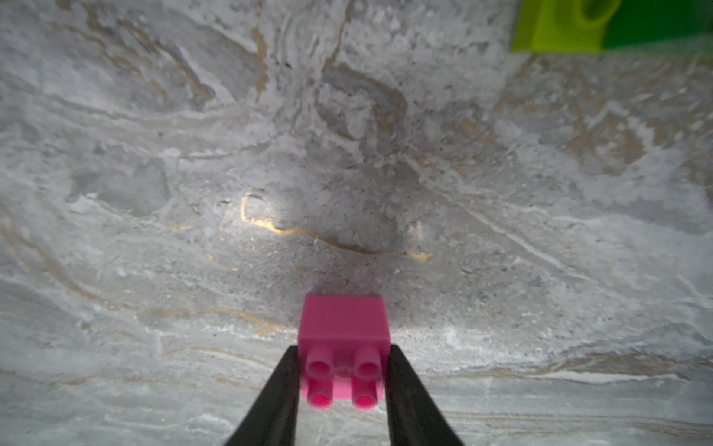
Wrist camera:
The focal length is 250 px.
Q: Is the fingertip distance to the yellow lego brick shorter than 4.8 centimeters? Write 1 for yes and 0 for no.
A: 0
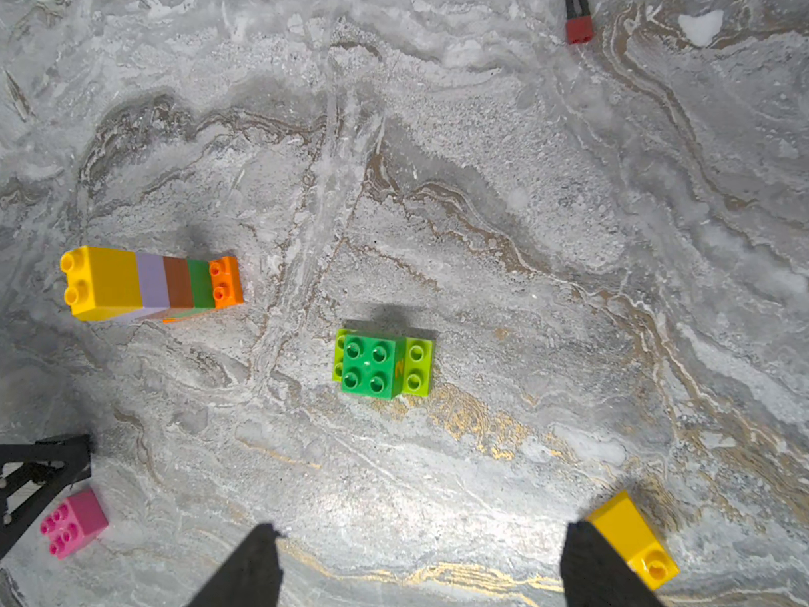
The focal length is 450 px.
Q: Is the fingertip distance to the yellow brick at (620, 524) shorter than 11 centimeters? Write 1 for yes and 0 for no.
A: 0
